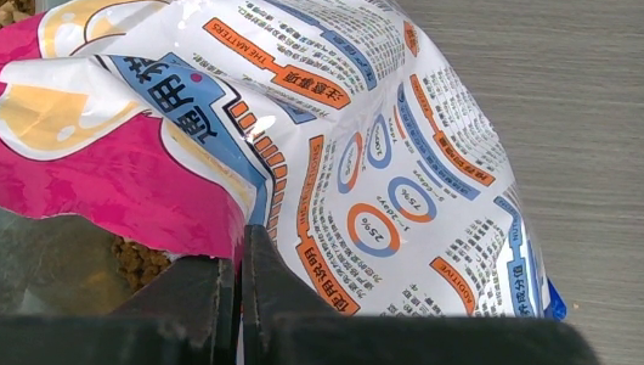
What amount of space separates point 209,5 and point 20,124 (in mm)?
78

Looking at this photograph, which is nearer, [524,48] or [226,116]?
[226,116]

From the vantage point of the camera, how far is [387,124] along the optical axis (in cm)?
23.6

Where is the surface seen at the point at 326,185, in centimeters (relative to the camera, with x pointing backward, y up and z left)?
(-19.0, -0.1, -0.1)

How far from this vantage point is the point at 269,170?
0.519ft

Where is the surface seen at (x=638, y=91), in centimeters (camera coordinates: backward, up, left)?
(-45.3, 7.3, -25.0)

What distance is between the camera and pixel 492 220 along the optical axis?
0.241 metres

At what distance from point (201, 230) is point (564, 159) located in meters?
0.390

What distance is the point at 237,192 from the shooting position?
5.76 inches

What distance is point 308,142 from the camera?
172 millimetres

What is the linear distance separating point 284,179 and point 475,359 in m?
0.133

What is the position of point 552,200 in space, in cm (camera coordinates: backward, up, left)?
(-43.9, -1.4, -17.8)

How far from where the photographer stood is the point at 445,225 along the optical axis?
22.9 centimetres

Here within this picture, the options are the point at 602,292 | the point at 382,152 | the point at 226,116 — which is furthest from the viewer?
the point at 602,292

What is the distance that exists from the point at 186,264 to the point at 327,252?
0.285ft

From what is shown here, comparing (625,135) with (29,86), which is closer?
(29,86)

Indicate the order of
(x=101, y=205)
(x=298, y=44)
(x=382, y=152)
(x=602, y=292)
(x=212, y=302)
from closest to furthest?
(x=212, y=302)
(x=101, y=205)
(x=298, y=44)
(x=382, y=152)
(x=602, y=292)

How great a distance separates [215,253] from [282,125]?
0.200 feet

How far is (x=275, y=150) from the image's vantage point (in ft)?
0.526

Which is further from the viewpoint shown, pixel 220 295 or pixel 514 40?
pixel 514 40

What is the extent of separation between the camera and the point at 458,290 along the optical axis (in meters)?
0.217

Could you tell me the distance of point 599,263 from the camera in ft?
1.434

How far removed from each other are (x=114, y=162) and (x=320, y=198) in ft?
0.261
